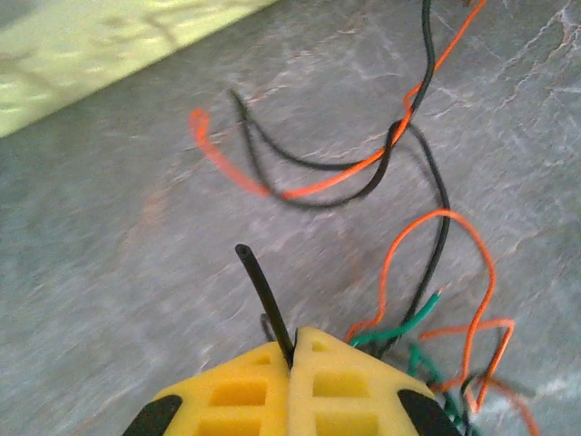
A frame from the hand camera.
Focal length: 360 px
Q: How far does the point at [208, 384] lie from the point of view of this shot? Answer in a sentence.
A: The camera is 6.7 centimetres from the point at [208, 384].
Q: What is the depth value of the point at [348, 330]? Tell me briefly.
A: Looks like 15.5 centimetres.
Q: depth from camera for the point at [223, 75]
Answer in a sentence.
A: The camera is 16.6 centimetres from the point at [223, 75].
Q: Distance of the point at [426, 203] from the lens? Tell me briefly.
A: Depth: 15.2 centimetres.
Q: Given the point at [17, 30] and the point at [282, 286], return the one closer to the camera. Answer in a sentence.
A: The point at [17, 30] is closest.
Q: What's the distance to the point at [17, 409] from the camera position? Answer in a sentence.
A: That's 17.7 centimetres.
